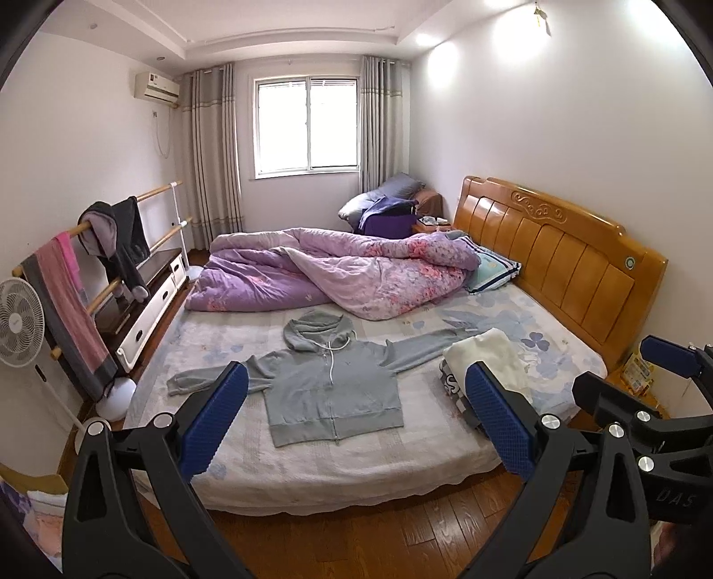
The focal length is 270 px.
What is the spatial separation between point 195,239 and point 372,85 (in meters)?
3.18

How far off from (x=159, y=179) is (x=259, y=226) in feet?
5.02

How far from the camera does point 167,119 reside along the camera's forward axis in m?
2.32

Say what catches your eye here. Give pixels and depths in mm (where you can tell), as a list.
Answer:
- low cabinet (152, 290)
- purple quilt (339, 276): 1320 mm
- fan (20, 321)
- bed (357, 463): 628 mm
- drying rack (84, 227)
- grey zip hoodie (330, 388): 862 mm

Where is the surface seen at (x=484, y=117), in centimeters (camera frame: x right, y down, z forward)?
(103.2, -141.6, 176.7)

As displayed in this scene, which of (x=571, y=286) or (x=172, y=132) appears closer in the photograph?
(x=571, y=286)

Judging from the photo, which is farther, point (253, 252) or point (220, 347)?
point (253, 252)

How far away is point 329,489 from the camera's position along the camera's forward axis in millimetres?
587

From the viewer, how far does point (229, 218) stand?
3.26m

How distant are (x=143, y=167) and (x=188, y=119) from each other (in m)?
1.04

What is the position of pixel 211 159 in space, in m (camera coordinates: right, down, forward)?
(-1.911, -1.652, 2.852)

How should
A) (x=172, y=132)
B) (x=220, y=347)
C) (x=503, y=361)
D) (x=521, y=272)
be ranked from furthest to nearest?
1. (x=172, y=132)
2. (x=521, y=272)
3. (x=220, y=347)
4. (x=503, y=361)

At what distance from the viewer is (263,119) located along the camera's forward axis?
295.7cm

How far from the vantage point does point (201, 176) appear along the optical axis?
2.89 m

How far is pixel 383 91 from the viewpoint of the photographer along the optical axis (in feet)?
9.64

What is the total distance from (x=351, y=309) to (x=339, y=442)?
0.67 m

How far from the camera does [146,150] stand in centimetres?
200.2

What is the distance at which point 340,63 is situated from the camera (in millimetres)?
2761
